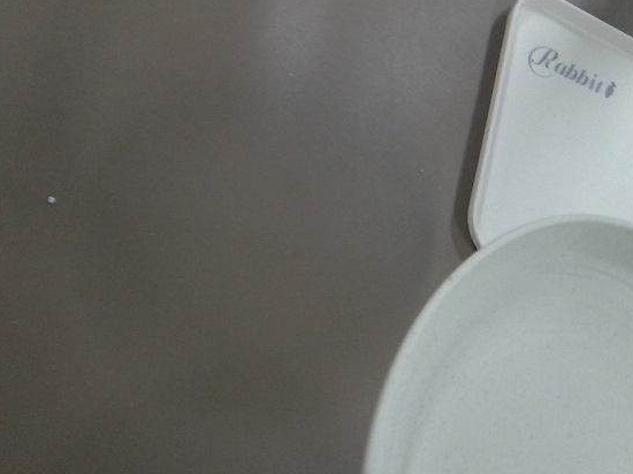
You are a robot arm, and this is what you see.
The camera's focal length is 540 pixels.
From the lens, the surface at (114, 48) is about 306 millimeters away.
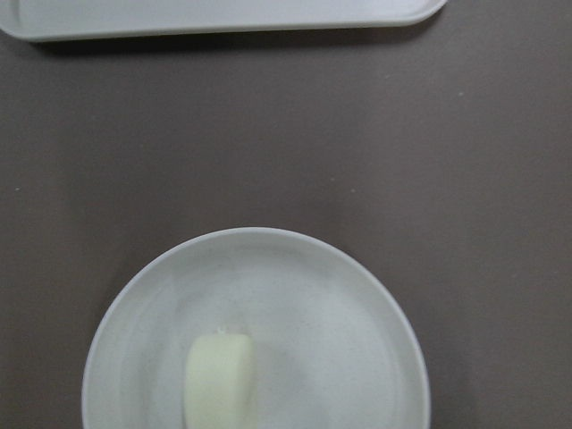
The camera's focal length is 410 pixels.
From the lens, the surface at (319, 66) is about 263 millimeters away.
